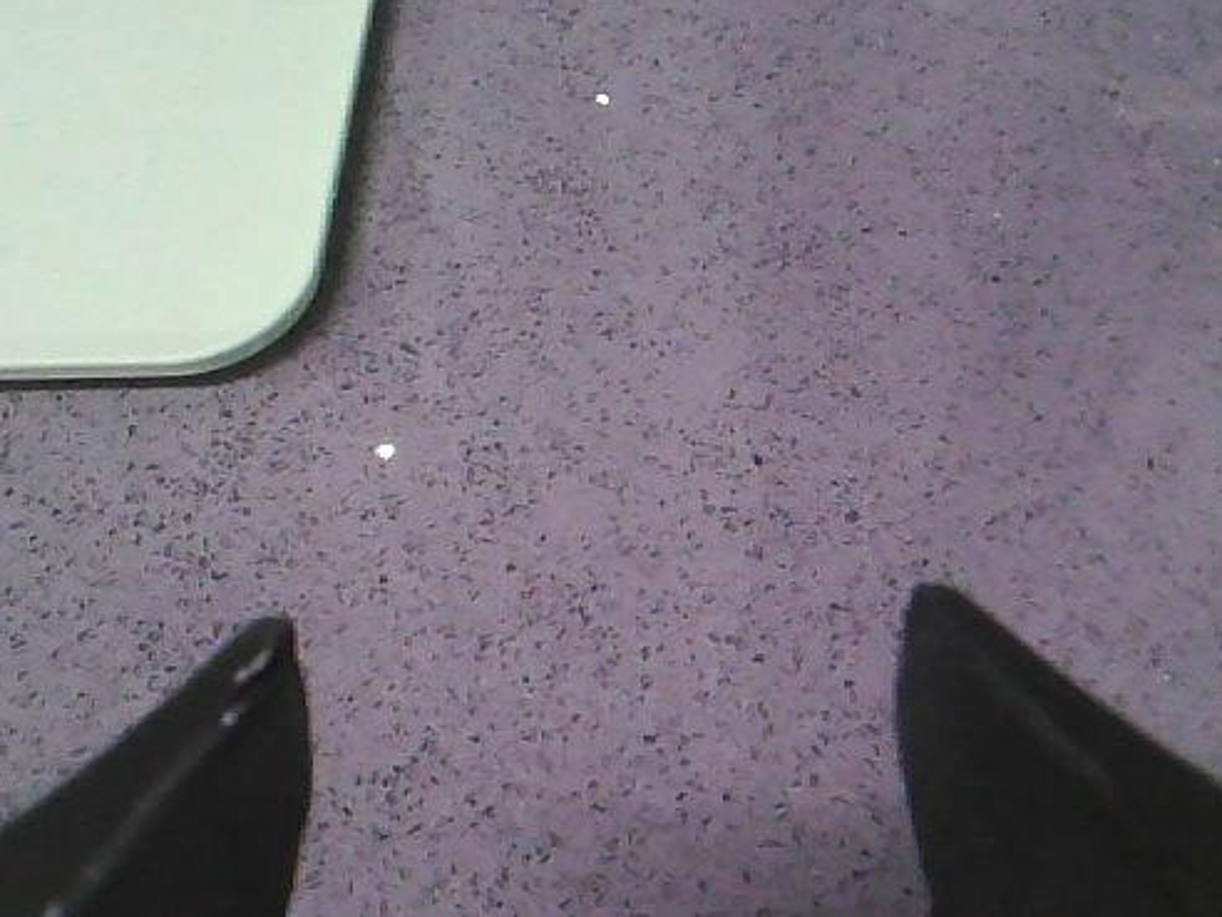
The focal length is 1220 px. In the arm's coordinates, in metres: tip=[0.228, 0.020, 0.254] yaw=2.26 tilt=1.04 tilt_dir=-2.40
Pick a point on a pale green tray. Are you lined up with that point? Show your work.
Pale green tray: pixel (85, 41)
Spot straight below the gripper: below the image
Offset right in the image ≈ -0.189 m
Offset up in the image ≈ 0.298 m
Image right, in the arm's axes = (cos(yaw), sin(yaw)) = (cos(2.26), sin(2.26)) = (-0.636, 0.772)
Image up, in the arm's axes = (-sin(yaw), cos(yaw)) = (-0.772, -0.636)
Move = offset right · image right + offset up · image up = -0.189 · (-0.636, 0.772) + 0.298 · (-0.772, -0.636) = (-0.110, -0.335) m
Target = tip + move = (0.228, 0.020) + (-0.110, -0.335) = (0.118, -0.315) m
Distance to move = √((-0.110)² + (-0.335)²) = 0.353 m
Lined up (within 0.02 m)? 0.353 ≥ 0.02, so no
